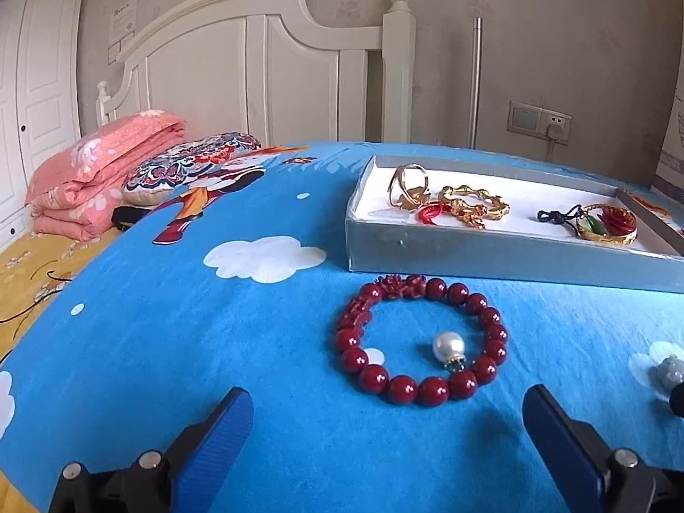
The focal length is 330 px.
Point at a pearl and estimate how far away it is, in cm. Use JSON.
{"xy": [447, 345], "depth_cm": 13.6}
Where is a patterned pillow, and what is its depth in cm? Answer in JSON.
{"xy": [177, 165], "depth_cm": 56.2}
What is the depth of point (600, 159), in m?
0.724
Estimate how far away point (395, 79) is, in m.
0.707
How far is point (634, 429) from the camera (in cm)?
10.6
